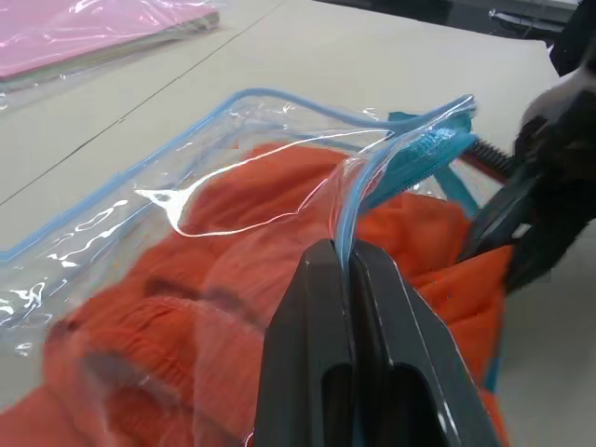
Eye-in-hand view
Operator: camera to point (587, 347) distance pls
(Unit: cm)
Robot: It's about 17.5 centimeters away.
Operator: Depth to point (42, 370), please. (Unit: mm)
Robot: Somewhere near 136 millimeters.
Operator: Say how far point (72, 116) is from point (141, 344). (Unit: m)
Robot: Best guess: 0.248 meters.
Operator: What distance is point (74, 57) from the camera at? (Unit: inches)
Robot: Depth: 13.2 inches.
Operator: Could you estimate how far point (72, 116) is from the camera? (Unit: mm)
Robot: 287 millimeters or so.
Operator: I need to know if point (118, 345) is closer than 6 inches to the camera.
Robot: yep
